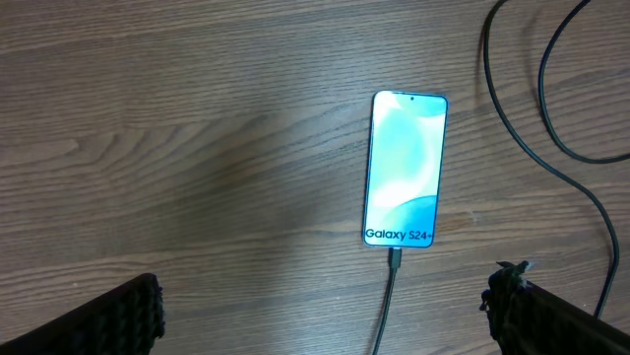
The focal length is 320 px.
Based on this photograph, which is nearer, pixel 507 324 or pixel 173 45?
pixel 507 324

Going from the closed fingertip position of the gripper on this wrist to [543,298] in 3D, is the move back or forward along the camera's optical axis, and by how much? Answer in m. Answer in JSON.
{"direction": "back", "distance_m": 0.020}

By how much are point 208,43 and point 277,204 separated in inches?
6.71

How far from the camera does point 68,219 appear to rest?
31.8 centimetres

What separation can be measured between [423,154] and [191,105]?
237mm

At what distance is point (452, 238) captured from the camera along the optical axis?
0.347m

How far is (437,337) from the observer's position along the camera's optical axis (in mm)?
361

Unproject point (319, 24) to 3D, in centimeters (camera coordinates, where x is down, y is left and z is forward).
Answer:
(-15.0, -0.4, 31.1)

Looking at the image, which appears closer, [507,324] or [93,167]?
[507,324]

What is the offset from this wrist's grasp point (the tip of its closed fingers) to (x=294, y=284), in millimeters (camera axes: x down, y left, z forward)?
(80, 21, 246)

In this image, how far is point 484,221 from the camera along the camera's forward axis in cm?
34.7

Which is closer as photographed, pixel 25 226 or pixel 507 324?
pixel 507 324

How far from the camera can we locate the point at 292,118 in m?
0.321

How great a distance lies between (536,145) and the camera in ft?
1.115

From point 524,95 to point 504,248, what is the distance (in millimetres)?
166

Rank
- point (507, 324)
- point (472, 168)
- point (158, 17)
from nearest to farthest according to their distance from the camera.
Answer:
point (507, 324)
point (158, 17)
point (472, 168)

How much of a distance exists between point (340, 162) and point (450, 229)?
0.141 metres

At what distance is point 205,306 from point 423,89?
0.321 meters

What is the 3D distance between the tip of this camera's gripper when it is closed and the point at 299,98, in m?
0.251

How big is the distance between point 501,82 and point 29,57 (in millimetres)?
463

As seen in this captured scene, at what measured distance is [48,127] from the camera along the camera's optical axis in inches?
12.08

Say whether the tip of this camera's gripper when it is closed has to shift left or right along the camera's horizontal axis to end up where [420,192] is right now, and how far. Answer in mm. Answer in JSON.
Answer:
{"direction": "right", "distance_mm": 109}

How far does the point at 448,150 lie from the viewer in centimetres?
33.4

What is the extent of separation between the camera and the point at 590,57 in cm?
33.1

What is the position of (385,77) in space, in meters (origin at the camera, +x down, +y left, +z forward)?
(-0.101, -0.070, 0.321)

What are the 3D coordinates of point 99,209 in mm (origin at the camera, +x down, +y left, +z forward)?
(31, 217, 319)

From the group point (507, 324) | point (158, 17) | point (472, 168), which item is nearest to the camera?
point (507, 324)
